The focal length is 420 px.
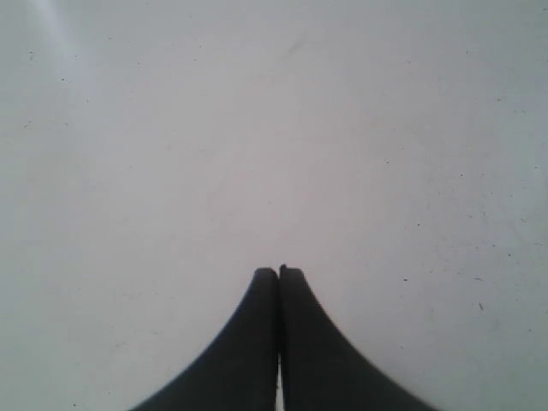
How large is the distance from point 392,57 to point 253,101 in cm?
13.8

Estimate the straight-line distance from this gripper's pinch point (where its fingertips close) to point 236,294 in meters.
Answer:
0.134

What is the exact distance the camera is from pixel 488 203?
0.277 m

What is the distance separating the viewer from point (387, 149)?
12.28 inches

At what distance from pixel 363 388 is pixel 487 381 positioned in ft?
0.616

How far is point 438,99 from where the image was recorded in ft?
1.132

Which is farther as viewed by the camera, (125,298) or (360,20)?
(360,20)

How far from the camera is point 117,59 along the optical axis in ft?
1.337

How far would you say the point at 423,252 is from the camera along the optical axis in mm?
257

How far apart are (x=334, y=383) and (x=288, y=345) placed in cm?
1.6

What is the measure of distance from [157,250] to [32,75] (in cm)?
24.4

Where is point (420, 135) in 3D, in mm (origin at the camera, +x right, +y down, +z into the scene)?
(112, -38, 320)

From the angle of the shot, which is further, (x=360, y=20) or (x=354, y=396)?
(x=360, y=20)

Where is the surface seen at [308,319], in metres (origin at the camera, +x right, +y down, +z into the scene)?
(0.007, 0.027, 0.087)

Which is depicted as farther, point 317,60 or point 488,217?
point 317,60

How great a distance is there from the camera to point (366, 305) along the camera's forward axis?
0.785 ft

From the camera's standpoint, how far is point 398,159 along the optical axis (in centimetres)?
30.5

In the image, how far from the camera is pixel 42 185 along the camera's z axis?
308 millimetres

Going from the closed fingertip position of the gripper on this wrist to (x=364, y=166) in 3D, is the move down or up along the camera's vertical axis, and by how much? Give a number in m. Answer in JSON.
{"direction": "up", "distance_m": 0.046}

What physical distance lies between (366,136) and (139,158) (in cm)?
17.4

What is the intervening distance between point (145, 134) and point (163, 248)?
0.110m

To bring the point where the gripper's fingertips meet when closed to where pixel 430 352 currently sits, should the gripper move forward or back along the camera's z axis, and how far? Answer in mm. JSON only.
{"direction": "forward", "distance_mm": 103}

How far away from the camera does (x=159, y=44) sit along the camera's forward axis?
16.66 inches

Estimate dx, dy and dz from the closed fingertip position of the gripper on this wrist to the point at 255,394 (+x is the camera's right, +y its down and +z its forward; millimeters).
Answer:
(-4, -1, -57)

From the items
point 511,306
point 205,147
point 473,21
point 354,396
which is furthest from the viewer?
point 473,21

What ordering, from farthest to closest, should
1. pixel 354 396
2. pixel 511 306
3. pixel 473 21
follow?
pixel 473 21, pixel 511 306, pixel 354 396

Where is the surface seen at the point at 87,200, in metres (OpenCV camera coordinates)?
(-0.129, 0.010, 0.297)
